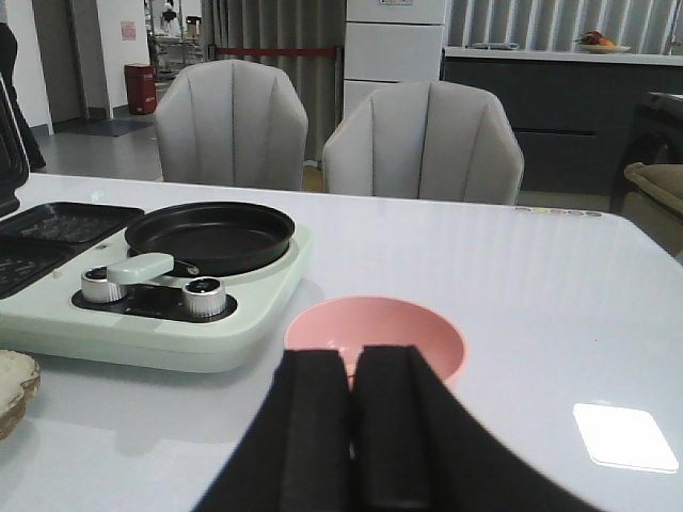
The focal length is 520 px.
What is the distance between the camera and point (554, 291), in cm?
60.0 centimetres
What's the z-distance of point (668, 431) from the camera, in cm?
38.9 centimetres
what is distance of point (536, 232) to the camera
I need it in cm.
78.1 centimetres
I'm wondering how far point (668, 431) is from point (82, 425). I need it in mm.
424 millimetres
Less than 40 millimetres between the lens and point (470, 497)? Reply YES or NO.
NO
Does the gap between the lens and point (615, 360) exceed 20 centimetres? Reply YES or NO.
YES
